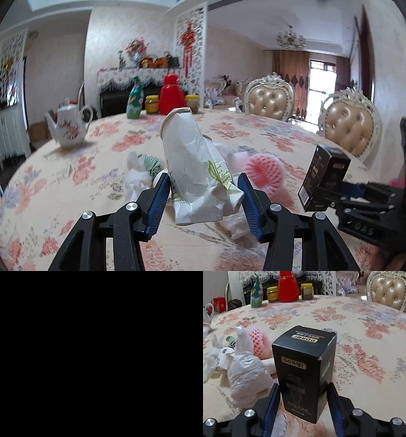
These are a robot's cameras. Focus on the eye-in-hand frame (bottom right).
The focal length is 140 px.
The direct distance between the flowered table seen at column 382, row 345 and the black carton seen at column 304, row 371 works out to 0.331 m.
The direct distance between point column 332, row 334 and point column 285, row 271 works out to 0.867 m.
The direct distance between point column 381, row 369 and point column 219, row 295 works out to 3.491 m.
The direct distance between point column 216, row 299 and point column 326, row 426 works out to 3.103 m.
The camera sees the black carton seen at column 304, row 371 at a depth of 0.092 m.
Along the camera's viewing axis, point column 219, row 295 is 2.583 m out.
